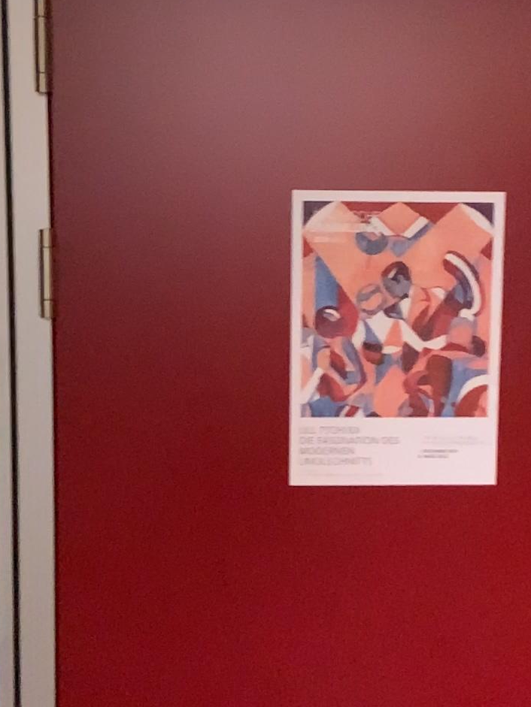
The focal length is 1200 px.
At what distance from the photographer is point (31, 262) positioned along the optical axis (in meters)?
1.65

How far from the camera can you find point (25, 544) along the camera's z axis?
1708 mm

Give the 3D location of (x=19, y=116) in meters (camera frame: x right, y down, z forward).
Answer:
(-0.33, -0.32, 1.63)

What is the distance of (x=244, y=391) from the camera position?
169 cm

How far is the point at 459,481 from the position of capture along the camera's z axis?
1714 mm

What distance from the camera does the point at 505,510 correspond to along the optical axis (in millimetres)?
1722

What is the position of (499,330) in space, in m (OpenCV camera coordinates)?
(0.33, -0.03, 1.68)

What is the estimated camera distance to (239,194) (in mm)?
1644

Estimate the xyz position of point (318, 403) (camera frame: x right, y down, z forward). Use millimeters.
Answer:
(75, 70, 1687)

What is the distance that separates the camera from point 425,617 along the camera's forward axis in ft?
5.71

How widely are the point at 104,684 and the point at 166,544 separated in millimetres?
226

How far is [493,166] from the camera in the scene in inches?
65.0

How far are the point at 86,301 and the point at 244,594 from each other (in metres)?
0.47

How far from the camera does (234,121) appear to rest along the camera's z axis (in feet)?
5.34
